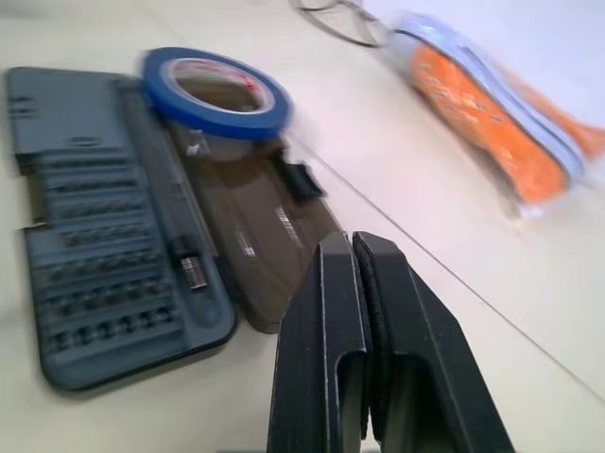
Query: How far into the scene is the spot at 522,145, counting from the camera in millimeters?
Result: 394
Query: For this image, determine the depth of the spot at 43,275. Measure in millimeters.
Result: 164
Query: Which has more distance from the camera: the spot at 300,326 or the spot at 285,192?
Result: spot at 285,192
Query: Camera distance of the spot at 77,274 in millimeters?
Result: 169
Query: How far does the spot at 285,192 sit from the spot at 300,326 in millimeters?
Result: 203
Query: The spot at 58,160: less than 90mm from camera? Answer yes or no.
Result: No.
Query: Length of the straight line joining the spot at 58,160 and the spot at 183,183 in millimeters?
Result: 67
